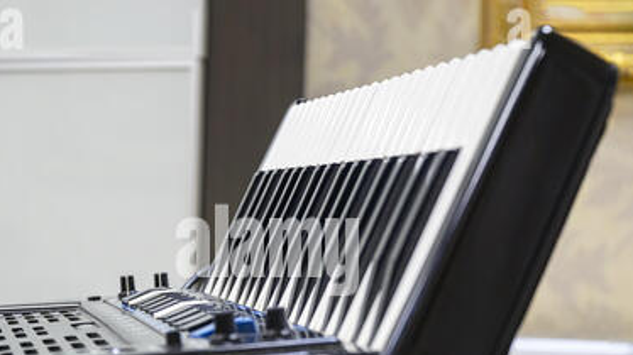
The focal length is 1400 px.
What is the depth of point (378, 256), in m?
0.56
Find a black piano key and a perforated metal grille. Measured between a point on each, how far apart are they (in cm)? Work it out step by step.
Black piano key: at (407, 234), depth ≈ 55.4 cm
Perforated metal grille: at (27, 340), depth ≈ 60.7 cm
Gap across the image ≈ 16.6 cm
Depth gap = 60.7 - 55.4 = 5.3 cm
Distance = √(gap across the image² + depth gap²) = √(16.6² + 5.3²) = 17.4 cm
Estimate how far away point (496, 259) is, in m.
0.54
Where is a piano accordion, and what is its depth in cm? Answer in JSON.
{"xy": [305, 332], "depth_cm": 57.3}
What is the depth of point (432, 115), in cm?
58.9
